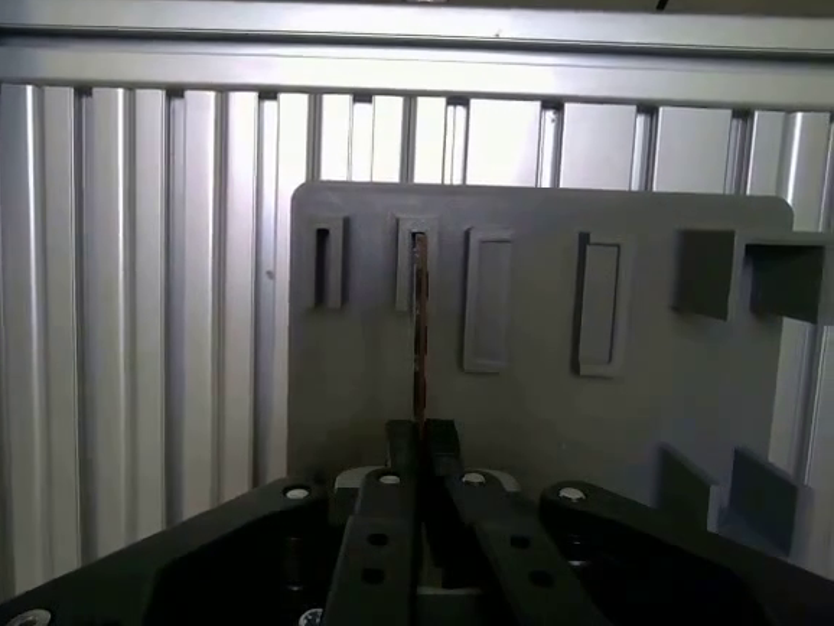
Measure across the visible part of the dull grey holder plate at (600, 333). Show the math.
Physical span ≈ 20.5 cm
Edge pixels: (290, 333), (779, 352)
Span in the image = sqrt((779 - 290)^2 + (352 - 333)^2) = 489 px
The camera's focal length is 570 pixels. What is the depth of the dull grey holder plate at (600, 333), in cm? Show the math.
Distance = focal length * physical span / span in the image = 570 * 20.5 / 489 = 23.9 cm
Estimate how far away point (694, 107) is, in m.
0.235
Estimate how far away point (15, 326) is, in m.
0.252
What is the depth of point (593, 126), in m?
0.236
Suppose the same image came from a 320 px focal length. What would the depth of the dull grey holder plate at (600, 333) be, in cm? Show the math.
Distance = focal length * physical span / span in the image = 320 * 20.5 / 489 = 13.4 cm
